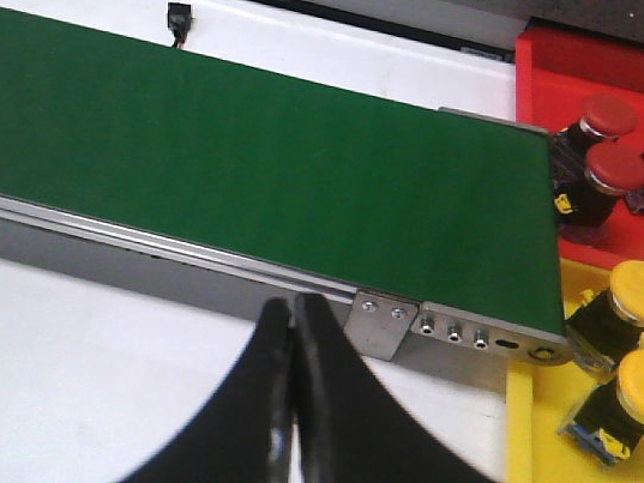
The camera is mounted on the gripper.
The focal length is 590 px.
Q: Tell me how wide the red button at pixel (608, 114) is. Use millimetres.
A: 36 mm
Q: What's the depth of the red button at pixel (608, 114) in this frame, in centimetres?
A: 40.1 cm
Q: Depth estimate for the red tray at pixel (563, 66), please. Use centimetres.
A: 53.9 cm
